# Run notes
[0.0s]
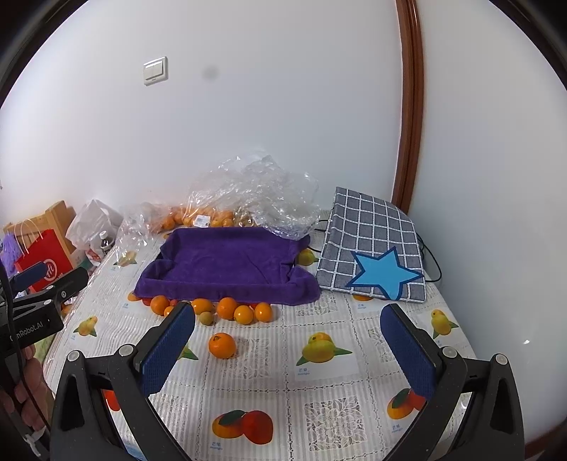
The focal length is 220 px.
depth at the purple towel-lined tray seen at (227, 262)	19.2 inches
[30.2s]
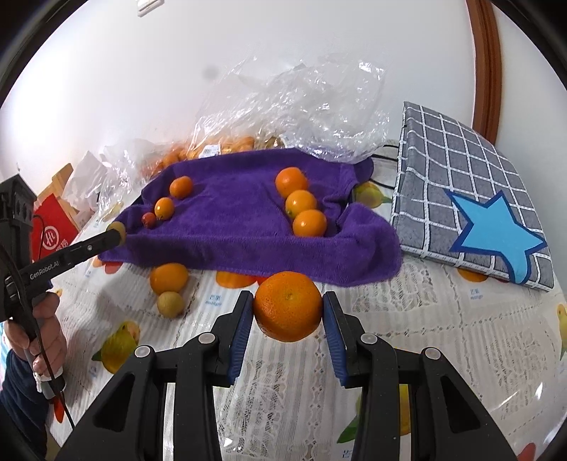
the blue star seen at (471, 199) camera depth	8.0 inches
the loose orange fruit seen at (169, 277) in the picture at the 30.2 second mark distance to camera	7.2 inches
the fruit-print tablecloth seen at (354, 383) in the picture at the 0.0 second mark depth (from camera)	10.2 inches
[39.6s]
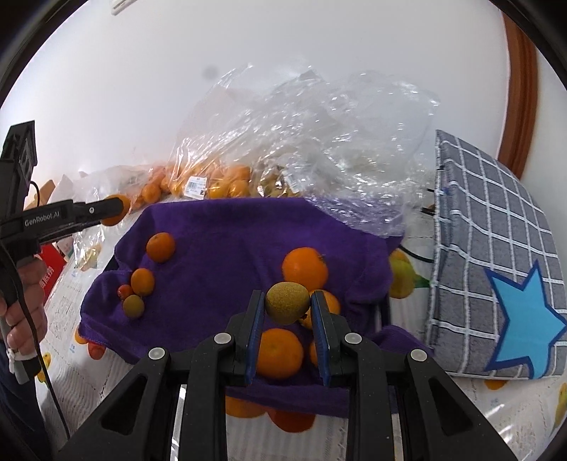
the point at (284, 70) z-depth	11.3 inches
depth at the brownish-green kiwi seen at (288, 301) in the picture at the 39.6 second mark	4.3 inches
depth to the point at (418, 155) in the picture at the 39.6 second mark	7.6 inches
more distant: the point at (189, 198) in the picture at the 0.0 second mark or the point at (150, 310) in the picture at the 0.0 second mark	the point at (189, 198) in the picture at the 0.0 second mark
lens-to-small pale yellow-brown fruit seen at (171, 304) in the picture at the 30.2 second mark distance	6.7 inches
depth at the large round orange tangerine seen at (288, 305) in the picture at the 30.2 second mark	4.2 inches
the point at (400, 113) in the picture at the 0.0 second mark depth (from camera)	21.8 inches
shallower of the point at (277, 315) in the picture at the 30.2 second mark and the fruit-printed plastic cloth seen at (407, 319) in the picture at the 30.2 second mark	the point at (277, 315) in the picture at the 30.2 second mark
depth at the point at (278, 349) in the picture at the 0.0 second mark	12.6 inches
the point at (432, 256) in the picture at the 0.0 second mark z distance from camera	21.3 inches
